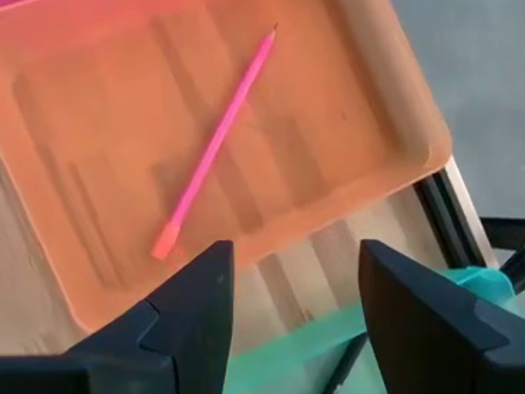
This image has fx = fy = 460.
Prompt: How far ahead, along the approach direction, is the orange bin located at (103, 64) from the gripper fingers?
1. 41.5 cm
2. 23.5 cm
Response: 2

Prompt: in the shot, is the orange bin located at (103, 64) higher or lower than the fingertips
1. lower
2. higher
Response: 2

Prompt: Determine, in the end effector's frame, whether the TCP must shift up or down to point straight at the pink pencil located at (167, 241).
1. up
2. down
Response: 2

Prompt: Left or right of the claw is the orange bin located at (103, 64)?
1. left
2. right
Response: 1

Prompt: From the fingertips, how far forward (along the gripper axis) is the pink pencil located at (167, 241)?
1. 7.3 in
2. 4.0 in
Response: 1

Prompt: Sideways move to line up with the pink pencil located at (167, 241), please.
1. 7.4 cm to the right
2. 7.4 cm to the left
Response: 2

